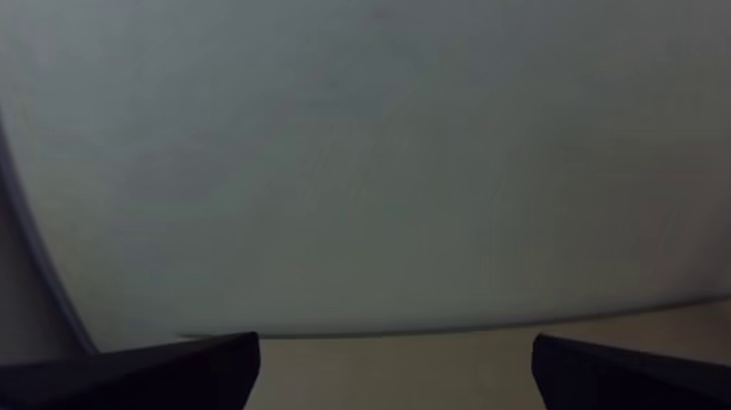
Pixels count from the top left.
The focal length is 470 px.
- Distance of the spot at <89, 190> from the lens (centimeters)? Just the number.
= 48.0
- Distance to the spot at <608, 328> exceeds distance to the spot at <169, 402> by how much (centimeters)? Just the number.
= 51.8
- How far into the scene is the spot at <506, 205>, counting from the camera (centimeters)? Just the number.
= 51.1
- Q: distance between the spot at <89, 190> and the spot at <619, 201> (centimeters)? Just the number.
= 63.9
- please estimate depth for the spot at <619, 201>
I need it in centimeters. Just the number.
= 51.1
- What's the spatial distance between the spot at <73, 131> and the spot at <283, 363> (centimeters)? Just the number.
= 37.6
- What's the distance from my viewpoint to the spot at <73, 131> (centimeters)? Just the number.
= 44.2
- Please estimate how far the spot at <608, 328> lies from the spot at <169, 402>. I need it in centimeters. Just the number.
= 65.8
